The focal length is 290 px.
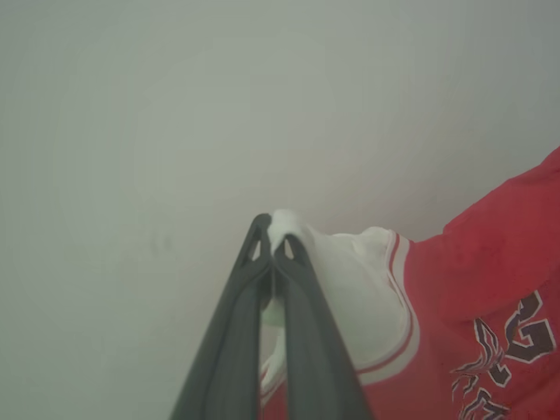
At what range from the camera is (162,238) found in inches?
11.64

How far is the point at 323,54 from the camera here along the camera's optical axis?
282mm

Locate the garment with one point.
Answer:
[527,233]

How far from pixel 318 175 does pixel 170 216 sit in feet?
0.537

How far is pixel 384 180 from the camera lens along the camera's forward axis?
0.342 m

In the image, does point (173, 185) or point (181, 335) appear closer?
point (173, 185)

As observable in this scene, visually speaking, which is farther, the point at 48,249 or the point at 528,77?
the point at 528,77

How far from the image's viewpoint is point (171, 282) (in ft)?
1.027

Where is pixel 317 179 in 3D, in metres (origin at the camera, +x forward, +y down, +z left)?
(0.319, -0.035, -0.043)

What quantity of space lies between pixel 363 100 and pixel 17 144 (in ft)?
1.097

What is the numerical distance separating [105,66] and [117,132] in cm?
6.3

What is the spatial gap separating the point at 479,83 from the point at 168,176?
0.386 m

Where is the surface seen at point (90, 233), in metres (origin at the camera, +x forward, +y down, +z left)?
(0.276, 0.023, 0.183)

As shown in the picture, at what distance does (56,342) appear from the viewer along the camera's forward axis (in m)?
0.300

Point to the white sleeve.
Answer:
[357, 291]

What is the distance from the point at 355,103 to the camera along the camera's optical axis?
0.305m

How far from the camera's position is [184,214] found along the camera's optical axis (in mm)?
294

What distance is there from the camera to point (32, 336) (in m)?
0.292
